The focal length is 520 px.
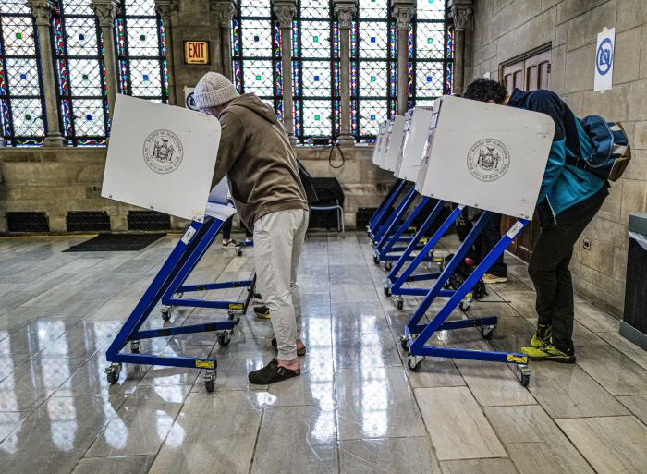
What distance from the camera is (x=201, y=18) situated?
21.2 ft

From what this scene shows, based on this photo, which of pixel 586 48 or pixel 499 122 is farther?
pixel 586 48

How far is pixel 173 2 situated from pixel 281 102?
1811 millimetres

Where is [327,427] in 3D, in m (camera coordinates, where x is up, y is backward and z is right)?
(-0.80, -2.18, 0.02)

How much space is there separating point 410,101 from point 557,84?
3002 mm

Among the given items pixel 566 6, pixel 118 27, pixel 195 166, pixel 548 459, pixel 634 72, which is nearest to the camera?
pixel 548 459

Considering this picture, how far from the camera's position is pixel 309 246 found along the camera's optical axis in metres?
5.93

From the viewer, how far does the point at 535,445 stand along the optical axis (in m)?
2.02

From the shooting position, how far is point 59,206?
6.83 metres

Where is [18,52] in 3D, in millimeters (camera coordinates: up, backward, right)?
(2447, -6832, -4031)

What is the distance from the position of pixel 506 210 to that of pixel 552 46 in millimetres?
2656

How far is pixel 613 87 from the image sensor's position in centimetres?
350

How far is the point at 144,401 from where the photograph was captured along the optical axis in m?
2.41

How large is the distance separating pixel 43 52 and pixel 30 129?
1.06m

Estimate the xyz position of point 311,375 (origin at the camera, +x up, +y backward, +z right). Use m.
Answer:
(-0.72, -2.66, -0.06)

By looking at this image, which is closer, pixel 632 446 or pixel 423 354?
pixel 632 446

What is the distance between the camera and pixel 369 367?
9.02 feet

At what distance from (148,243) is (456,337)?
4.27m

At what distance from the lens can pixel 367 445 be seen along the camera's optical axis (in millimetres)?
2037

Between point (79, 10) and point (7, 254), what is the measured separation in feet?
11.2

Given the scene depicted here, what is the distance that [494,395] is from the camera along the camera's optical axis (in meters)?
2.43

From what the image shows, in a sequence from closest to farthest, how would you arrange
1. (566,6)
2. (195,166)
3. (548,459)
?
(548,459), (195,166), (566,6)

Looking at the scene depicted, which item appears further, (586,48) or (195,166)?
(586,48)
